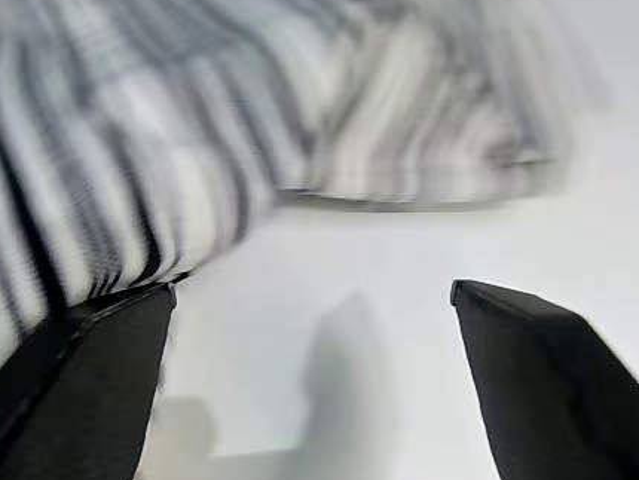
Between the spot at <559, 348> and the spot at <238, 461>, the more distant from the lens is the spot at <238, 461>.
Comparing the spot at <216, 451> with the spot at <482, 300>, the nearer to the camera is the spot at <482, 300>.
The spot at <95, 242> lies at roughly 9.0 centimetres from the camera.
From the lens, the spot at <519, 294> is about 8.6 centimetres away.
The spot at <482, 300> lies at a distance from the spot at <467, 300> of about 0.8 centimetres.
The spot at <467, 300> has a depth from the camera of 9.4 centimetres.
distance from the spot at <216, 451> to the spot at <559, 348> is roughly 8.9 centimetres
